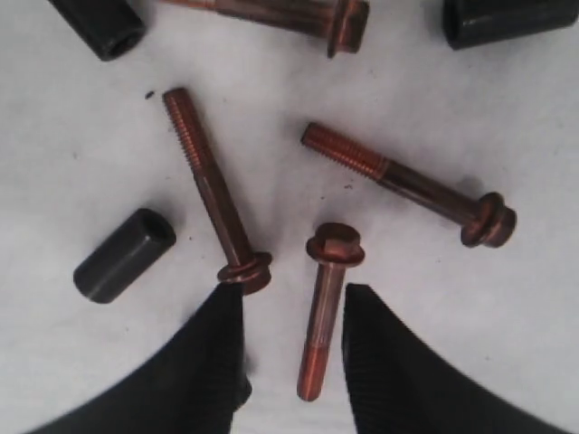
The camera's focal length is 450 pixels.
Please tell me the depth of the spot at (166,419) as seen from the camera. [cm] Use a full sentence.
The depth of the spot at (166,419) is 6.1 cm.
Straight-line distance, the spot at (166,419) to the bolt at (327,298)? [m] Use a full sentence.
The estimated distance from the bolt at (327,298) to the spot at (166,419) is 0.113 m.
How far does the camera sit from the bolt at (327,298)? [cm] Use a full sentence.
The estimated depth of the bolt at (327,298) from the camera is 17.0 cm.
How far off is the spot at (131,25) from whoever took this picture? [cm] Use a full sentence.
The camera sees the spot at (131,25) at a depth of 14.6 cm.
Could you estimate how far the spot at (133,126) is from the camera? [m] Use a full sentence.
The depth of the spot at (133,126) is 0.170 m.
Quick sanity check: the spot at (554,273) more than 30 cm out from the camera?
nope
